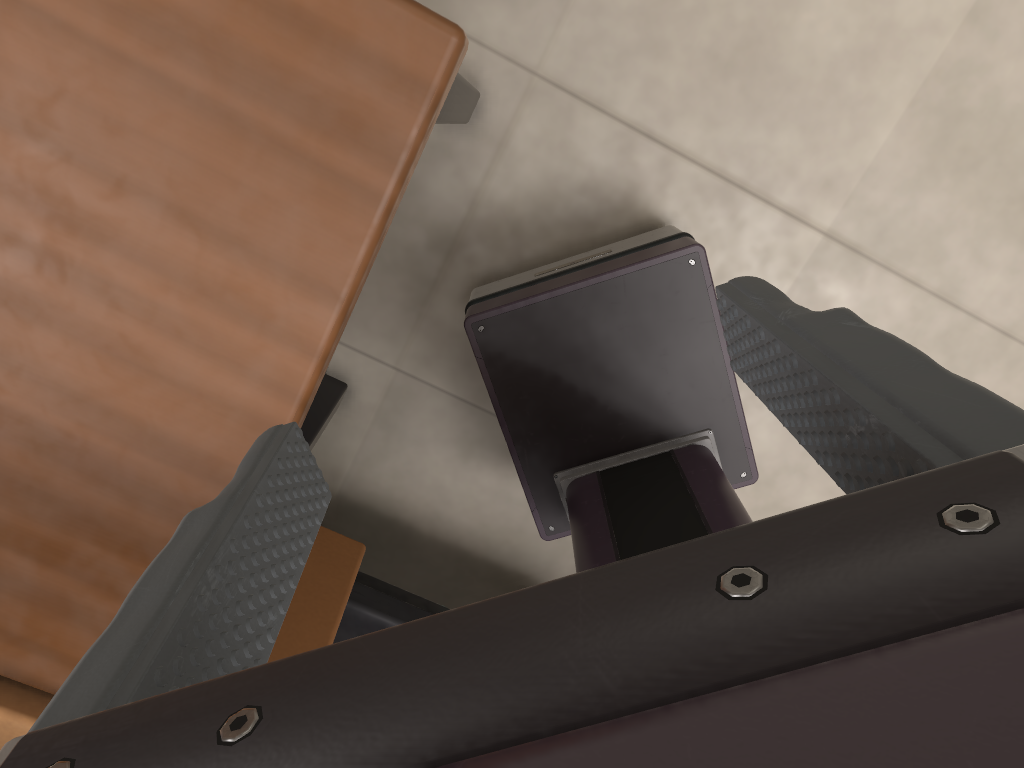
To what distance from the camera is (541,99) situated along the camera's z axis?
4.085 ft

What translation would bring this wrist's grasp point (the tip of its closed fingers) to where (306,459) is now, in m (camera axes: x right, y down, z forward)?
(-0.053, 0.016, -0.003)

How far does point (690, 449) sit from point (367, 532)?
2.425 ft

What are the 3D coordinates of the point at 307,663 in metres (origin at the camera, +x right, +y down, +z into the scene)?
(-0.022, 0.030, 0.076)

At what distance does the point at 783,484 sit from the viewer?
1.50 m

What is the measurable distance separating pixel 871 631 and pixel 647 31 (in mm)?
1320

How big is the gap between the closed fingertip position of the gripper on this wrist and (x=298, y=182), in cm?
39.9

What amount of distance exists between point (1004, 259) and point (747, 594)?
1576 millimetres

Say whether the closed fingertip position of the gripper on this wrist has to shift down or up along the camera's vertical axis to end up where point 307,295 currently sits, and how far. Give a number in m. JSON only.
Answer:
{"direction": "up", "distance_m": 0.071}

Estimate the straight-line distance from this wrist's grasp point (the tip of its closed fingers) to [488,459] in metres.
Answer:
1.30

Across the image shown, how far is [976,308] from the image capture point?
1.37m

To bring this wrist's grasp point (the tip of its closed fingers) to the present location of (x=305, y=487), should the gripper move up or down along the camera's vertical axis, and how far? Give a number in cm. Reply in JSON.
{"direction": "down", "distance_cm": 2.3}

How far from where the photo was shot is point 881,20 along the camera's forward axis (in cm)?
120.1

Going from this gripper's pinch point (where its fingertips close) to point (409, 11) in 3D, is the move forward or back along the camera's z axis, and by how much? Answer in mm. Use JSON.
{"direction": "forward", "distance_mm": 298}

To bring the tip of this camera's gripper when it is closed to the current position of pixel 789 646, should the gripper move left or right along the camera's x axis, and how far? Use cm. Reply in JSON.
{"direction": "right", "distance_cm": 2.2}

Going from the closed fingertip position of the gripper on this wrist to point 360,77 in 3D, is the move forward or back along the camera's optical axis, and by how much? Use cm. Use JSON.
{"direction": "forward", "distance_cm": 31.1}

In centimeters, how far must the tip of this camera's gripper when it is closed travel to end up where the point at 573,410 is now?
100.2

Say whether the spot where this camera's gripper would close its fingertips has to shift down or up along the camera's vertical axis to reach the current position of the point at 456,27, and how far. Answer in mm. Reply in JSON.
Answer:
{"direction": "up", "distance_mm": 246}

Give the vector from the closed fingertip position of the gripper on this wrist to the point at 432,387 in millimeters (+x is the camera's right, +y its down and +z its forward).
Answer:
(-159, 4, 1242)

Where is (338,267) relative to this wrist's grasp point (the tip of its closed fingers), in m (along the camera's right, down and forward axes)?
(-0.132, -0.091, 0.356)
